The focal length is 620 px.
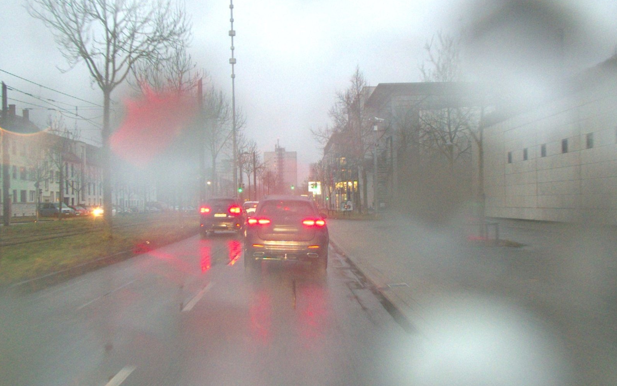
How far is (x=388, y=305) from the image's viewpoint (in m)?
8.94

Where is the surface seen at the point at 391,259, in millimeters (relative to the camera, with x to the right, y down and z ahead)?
(2048, 1587, 15497)

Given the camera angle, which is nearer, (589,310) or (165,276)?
(589,310)

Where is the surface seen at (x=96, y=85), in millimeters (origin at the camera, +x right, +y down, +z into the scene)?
(-6626, -3177, 19454)

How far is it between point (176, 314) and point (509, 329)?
4228 mm

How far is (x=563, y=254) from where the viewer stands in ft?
47.7

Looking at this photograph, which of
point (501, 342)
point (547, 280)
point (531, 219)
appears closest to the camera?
point (501, 342)

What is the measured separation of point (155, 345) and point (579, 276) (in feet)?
25.1

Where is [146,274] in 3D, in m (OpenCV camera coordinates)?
(-3.30, 1.59, 12.65)

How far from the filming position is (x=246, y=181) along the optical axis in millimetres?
12820

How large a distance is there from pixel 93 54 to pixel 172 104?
41.4ft

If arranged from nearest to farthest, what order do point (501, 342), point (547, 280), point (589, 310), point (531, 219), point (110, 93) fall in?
1. point (501, 342)
2. point (589, 310)
3. point (547, 280)
4. point (110, 93)
5. point (531, 219)

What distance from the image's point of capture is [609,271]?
38.0ft

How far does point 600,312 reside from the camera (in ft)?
25.3

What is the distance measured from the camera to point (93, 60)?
1961 centimetres

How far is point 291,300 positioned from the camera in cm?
1272

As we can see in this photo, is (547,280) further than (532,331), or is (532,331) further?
(547,280)

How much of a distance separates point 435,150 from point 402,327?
43.7 metres

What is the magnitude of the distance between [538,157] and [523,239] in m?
13.3

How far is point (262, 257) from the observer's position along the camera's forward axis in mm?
12845

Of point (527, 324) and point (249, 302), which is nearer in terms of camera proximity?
point (527, 324)

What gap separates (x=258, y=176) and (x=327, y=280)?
2482 mm

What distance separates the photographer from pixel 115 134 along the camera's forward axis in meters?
19.5
